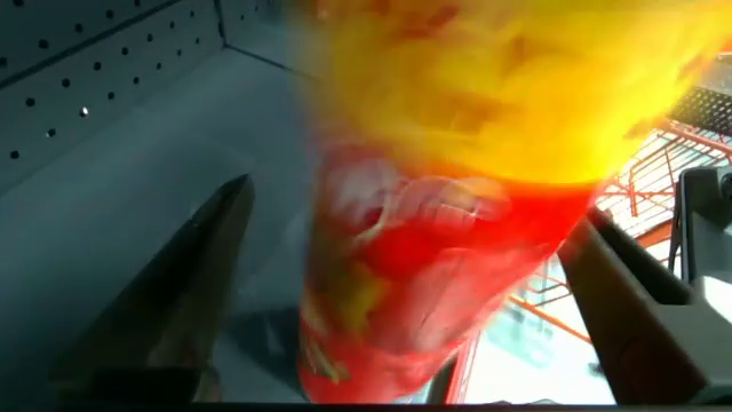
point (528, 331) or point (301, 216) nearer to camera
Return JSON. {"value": "point (301, 216)"}
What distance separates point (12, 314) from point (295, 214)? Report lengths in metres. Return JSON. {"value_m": 0.156}
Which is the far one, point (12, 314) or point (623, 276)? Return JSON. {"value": "point (12, 314)"}
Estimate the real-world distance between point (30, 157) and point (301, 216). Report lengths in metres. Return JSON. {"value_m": 0.178}
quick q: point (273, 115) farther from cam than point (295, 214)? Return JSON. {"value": true}
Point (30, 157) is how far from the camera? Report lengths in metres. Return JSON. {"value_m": 0.239}
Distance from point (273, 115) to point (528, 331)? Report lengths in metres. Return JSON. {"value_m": 1.221}
